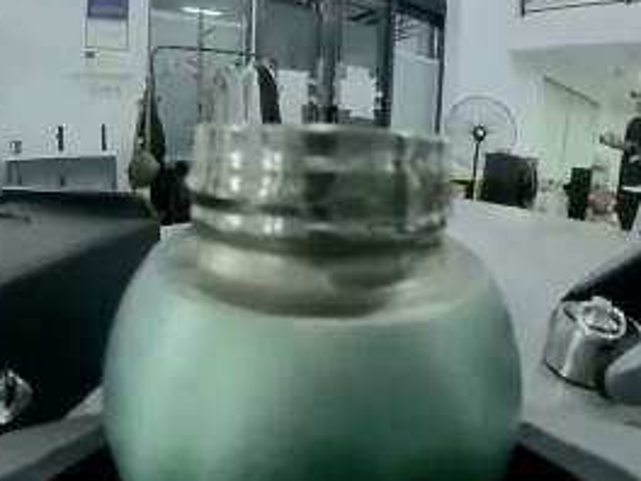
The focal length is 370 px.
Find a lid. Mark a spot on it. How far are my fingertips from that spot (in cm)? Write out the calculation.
Where the fingertips would meet: at (336, 399), depth ≈ 11.0 cm
Lid: at (278, 185), depth ≈ 7.8 cm
Forward = object depth − fingertip depth = 7.8 − 11.0 = -3.2 cm
Right of the fingertips ≈ -1.5 cm
Down from the fingertips ≈ -6.3 cm
Total distance = √(forward² + right² + down²) = √((-3.2)² + (-1.5)² + (-6.3)²) = 7.2 cm
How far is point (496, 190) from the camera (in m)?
4.308
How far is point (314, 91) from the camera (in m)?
3.561
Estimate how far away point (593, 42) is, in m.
3.644
